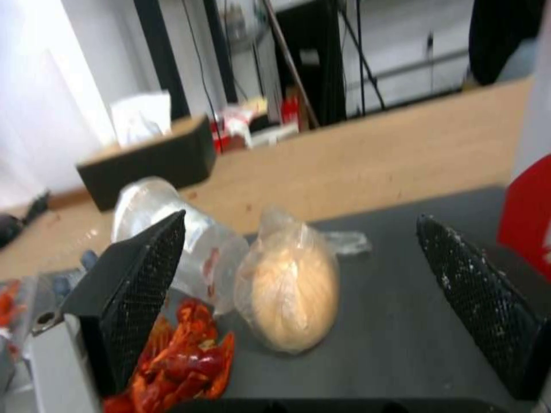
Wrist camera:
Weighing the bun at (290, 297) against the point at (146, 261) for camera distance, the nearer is the point at (146, 261).
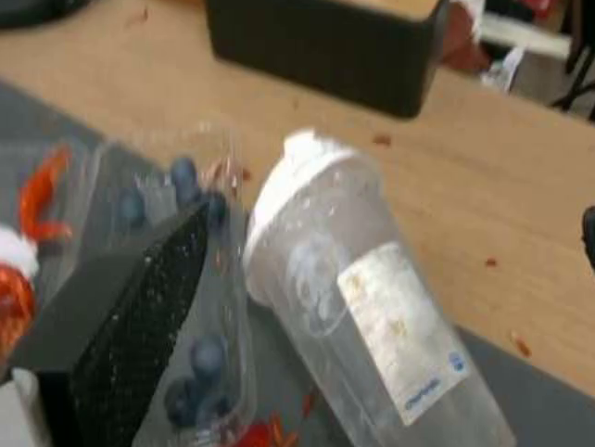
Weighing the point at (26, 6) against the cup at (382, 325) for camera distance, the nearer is the cup at (382, 325).
